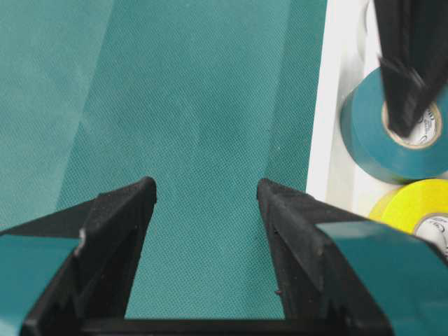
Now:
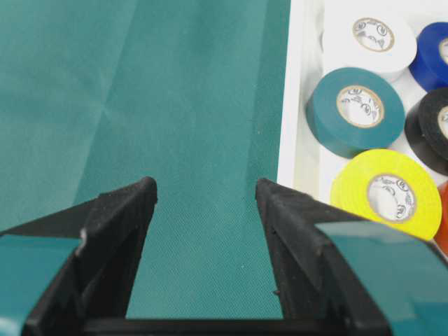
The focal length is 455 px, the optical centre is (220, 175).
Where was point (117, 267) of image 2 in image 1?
on the gripper
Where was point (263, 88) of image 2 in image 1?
[286, 85]
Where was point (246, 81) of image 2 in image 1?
[264, 76]
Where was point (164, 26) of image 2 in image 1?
out of view
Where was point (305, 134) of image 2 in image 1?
[337, 151]
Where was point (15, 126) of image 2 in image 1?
out of view
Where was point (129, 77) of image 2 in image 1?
[113, 73]
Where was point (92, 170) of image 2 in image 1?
[67, 204]
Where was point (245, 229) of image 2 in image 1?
[258, 280]
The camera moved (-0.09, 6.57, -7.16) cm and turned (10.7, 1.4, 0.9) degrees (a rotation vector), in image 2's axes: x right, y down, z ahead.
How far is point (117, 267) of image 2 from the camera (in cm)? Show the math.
Match in image 1: it moves with the camera, so can't triangulate
Estimated depth ≈ 12.5 cm
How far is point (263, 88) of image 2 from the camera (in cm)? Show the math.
Match in image 1: (286, 85)
Lens distortion: small
Without the rotation = (286, 85) rotated by (-10.7, -1.4, -0.9) degrees = (273, 170)
Parallax in y = 170 − 88 = 82 px
Pixels from centre = 170 − 175 = -5 px
Depth = (focal length × move down − pixels from centre × move ahead) / parallax = (455 × 6.57 − (-5) × (-7.16)) / 82 = (2989.35 − 35.8) / 82 = 2953.55 / 82 = 36.0 cm
